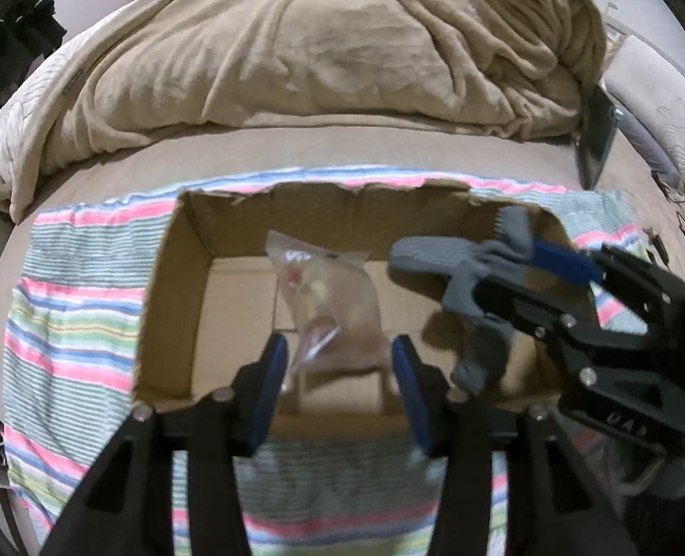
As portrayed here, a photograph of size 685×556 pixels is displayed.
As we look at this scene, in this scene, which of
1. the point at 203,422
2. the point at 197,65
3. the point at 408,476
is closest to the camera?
the point at 203,422

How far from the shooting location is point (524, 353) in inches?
6.93

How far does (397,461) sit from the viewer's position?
158 mm

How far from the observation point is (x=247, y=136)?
31.4 centimetres

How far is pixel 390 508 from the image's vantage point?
146 millimetres

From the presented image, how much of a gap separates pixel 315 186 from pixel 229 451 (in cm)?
13.1

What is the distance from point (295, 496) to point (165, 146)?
38.5cm

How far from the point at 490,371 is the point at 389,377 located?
6.3 centimetres

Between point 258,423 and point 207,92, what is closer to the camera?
point 258,423

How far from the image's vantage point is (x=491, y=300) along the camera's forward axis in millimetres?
110

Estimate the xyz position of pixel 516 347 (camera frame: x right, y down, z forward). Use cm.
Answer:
(13.0, 5.2, 17.8)

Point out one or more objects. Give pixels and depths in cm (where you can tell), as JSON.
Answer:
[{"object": "open cardboard box", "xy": [174, 269], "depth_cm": 14.9}, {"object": "clear plastic bag", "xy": [326, 297]}, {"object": "sock", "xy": [454, 269], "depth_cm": 14.0}, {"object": "rumpled beige blanket", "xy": [316, 53]}, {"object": "striped cloth", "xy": [73, 325]}]

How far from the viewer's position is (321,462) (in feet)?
0.483

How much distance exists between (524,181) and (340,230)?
0.752ft

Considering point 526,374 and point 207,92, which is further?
point 207,92

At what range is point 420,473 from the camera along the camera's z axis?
0.518 feet

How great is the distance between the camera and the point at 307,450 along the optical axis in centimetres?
14.8

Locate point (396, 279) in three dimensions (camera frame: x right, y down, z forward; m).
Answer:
(0.038, 0.001, 0.198)
